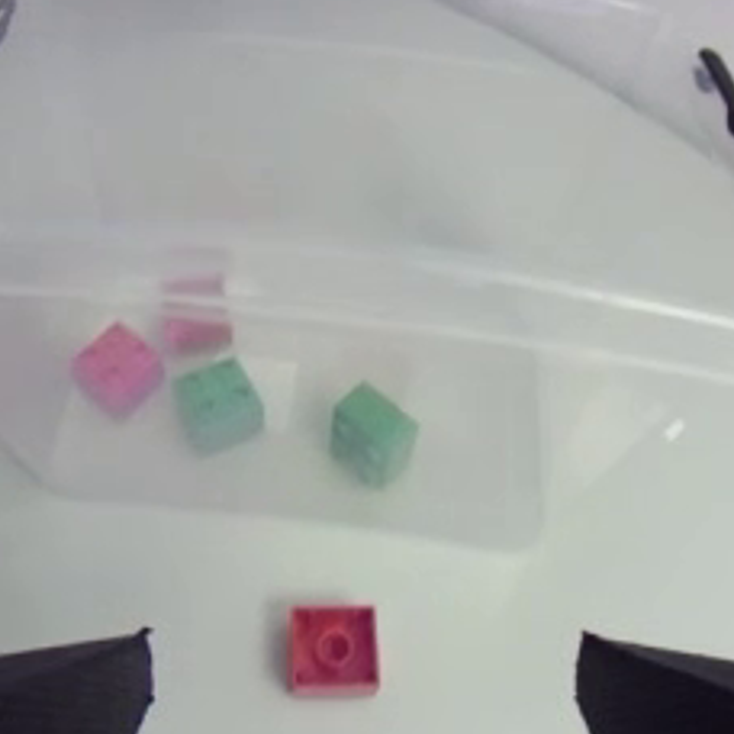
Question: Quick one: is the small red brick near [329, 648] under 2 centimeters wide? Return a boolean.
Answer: false

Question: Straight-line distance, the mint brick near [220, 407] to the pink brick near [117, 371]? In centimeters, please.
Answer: Best guess: 3.5 centimeters.

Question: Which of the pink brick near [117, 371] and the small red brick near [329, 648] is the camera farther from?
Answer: The small red brick, I'd say.

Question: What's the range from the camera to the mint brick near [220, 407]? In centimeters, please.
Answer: That's 22.8 centimeters.

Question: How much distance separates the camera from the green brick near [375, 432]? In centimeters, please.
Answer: It's roughly 23.2 centimeters from the lens.

